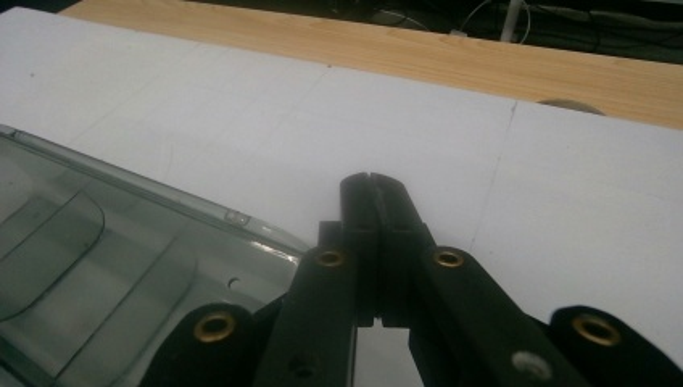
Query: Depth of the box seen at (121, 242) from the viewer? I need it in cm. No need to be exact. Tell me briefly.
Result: About 15 cm.
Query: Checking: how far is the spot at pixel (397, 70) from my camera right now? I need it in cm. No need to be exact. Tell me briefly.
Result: Maybe 25 cm.
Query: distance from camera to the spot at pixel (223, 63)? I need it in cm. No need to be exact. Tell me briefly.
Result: 26 cm, roughly.
